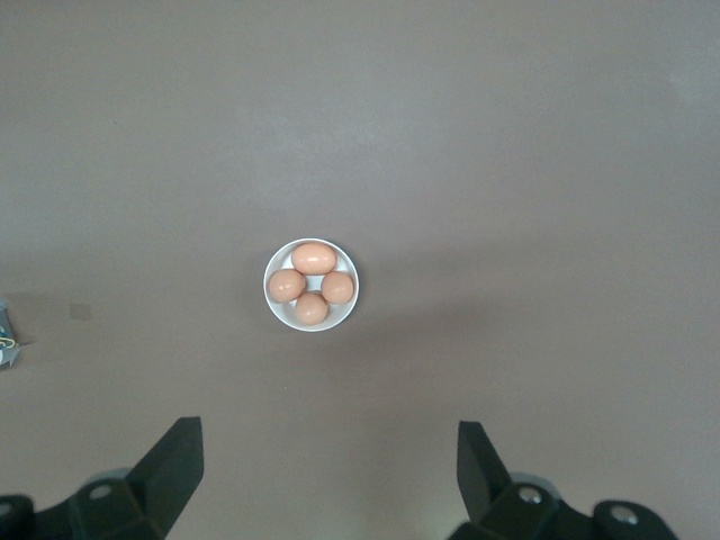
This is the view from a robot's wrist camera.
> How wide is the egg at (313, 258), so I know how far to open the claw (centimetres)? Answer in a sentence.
The true width of the egg at (313, 258) is 5.7 centimetres.
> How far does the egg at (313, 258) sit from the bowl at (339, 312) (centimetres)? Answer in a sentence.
The distance separating the bowl at (339, 312) and the egg at (313, 258) is roughly 7.7 centimetres.
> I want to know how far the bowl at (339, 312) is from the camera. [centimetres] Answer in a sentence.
The z-distance from the camera to the bowl at (339, 312) is 56.0 centimetres.
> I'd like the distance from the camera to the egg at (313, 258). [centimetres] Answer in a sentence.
The z-distance from the camera to the egg at (313, 258) is 54.5 centimetres.
